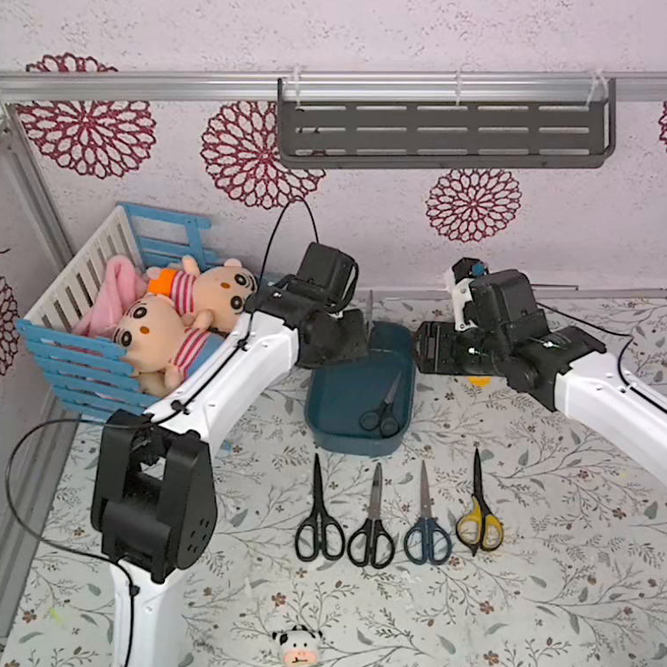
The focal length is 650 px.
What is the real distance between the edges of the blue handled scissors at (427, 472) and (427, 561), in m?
0.137
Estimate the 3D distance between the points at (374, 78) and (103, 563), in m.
0.796
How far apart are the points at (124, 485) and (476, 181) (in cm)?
82.2
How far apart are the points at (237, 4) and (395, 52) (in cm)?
22.9
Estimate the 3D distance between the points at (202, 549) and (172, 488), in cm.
9.5
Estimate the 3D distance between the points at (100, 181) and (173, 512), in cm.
75.5
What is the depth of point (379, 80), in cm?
94.0
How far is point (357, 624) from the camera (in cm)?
85.3
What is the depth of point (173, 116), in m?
1.012
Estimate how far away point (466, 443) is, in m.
1.036
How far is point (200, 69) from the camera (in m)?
0.954
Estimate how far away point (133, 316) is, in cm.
97.7
